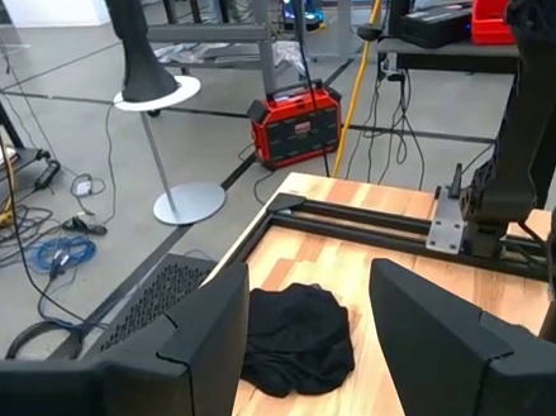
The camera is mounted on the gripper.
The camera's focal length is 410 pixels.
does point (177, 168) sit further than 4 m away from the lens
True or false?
False
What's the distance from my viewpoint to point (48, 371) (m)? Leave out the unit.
0.03
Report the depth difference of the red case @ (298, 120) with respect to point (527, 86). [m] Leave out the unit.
1.89
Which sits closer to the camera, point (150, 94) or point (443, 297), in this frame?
point (443, 297)
